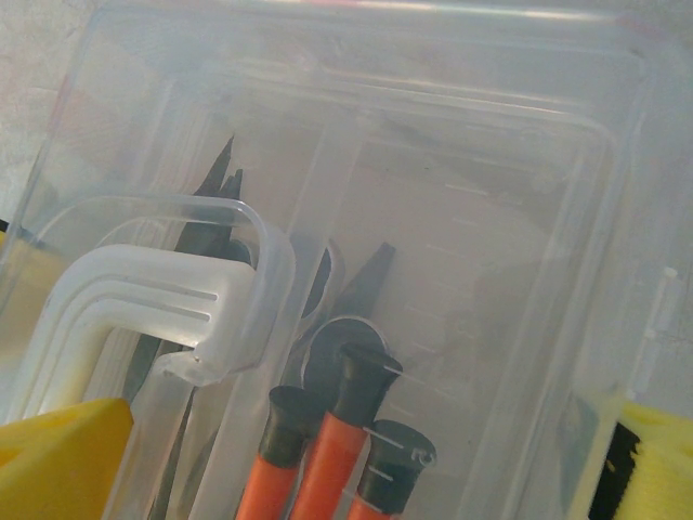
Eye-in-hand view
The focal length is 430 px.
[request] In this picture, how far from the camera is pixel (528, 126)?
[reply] Roughly 7.5in
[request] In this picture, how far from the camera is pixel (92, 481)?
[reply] Roughly 3.3in
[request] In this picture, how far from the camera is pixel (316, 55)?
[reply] Roughly 9.4in
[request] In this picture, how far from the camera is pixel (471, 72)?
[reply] Roughly 8.0in
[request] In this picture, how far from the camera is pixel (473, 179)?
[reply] Roughly 7.6in
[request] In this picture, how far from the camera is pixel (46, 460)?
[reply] Roughly 2.8in
